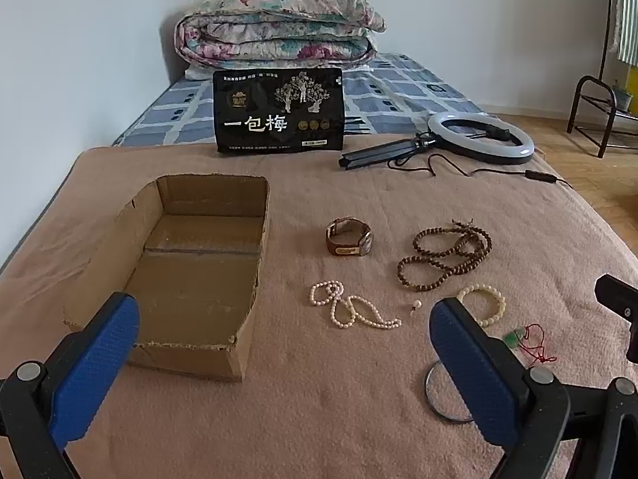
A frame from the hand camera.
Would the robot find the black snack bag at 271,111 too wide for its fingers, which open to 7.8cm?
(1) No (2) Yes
(2)
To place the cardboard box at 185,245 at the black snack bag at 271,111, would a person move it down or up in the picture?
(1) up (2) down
(1)
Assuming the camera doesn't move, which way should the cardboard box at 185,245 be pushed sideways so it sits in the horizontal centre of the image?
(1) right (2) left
(1)
